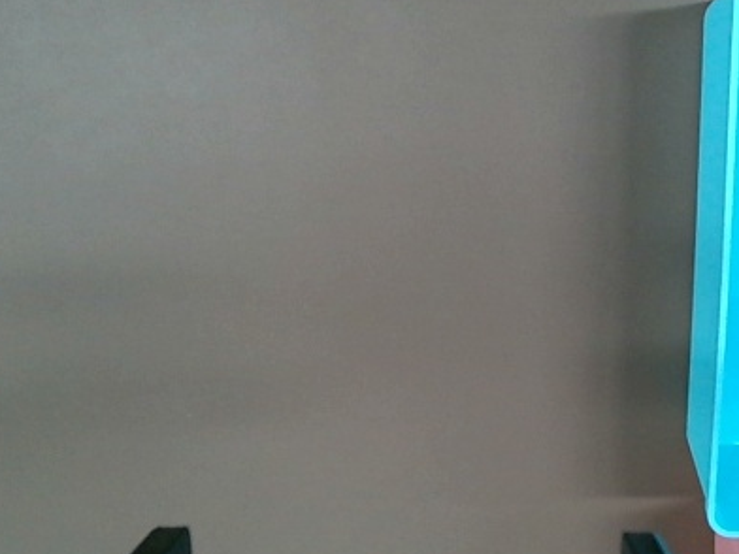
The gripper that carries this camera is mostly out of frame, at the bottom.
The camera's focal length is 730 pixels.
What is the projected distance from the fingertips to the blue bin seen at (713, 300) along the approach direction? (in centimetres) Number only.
25
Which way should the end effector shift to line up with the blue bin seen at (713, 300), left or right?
right
